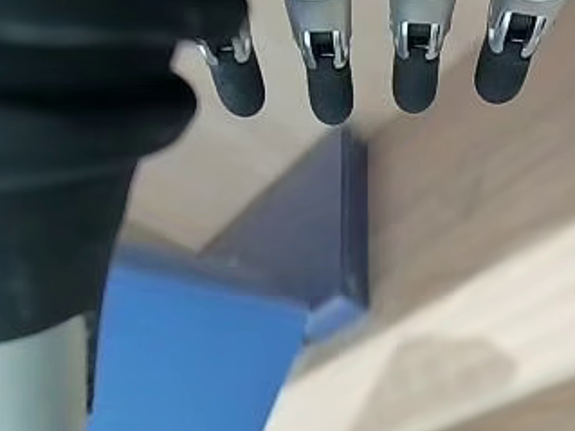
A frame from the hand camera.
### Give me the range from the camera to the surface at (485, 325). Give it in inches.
~14.5 inches

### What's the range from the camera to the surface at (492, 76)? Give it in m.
~0.159 metres

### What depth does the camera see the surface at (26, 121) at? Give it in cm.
~5.3 centimetres

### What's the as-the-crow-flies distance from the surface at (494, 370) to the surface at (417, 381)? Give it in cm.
~6.2 centimetres

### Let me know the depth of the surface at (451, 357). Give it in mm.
~379 millimetres

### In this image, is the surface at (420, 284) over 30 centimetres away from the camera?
yes

